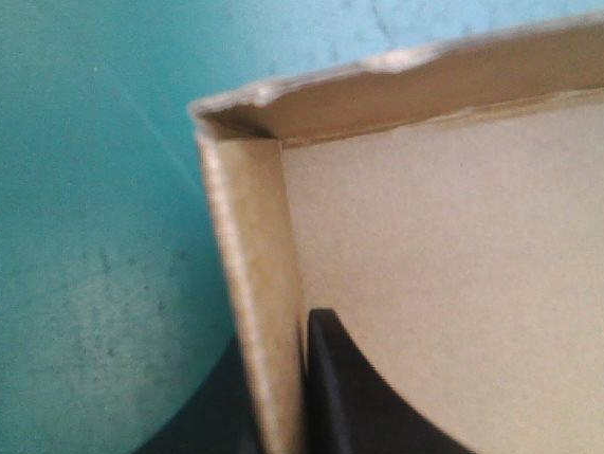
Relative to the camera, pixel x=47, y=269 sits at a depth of 186 mm.
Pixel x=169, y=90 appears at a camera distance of 178 mm.
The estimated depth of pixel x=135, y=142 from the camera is 181 mm.
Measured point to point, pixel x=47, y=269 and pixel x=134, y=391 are 54 mm apart.
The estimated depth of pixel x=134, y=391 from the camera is 188 mm.
